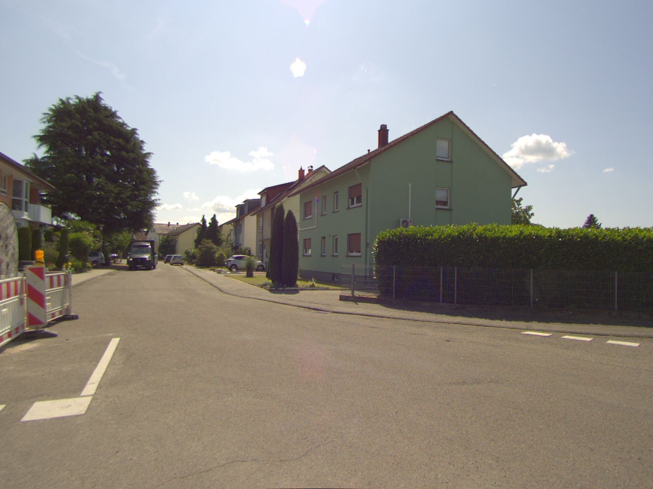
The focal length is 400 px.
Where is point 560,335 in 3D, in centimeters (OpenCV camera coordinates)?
(470, 176, 814)

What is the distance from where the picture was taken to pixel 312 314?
10171mm

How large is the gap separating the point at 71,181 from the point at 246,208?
21.1m

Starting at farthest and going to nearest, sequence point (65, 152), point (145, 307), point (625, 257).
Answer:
1. point (65, 152)
2. point (625, 257)
3. point (145, 307)

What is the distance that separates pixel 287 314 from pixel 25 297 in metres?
5.23

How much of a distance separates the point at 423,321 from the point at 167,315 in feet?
19.5

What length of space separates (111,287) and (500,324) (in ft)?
47.8

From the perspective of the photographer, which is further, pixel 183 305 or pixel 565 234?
pixel 565 234

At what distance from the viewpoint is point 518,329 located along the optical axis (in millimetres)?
8824

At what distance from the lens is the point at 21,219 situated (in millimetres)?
28237

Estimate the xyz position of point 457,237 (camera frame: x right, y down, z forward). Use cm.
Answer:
(403, -21, 1243)

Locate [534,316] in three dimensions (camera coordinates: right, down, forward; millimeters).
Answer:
(5572, 1841, 10866)

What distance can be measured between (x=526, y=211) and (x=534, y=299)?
153 feet

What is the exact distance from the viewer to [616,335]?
8238mm

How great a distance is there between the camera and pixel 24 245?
25.4 metres

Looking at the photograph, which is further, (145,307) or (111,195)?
(111,195)

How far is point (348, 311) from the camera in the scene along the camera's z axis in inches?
437

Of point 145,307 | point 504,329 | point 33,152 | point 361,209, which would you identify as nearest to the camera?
point 504,329

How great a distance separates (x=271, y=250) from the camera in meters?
18.5

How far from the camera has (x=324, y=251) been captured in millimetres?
26991

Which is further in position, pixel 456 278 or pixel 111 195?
pixel 111 195

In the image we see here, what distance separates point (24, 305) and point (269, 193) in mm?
39314

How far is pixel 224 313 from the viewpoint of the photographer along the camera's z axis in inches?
373
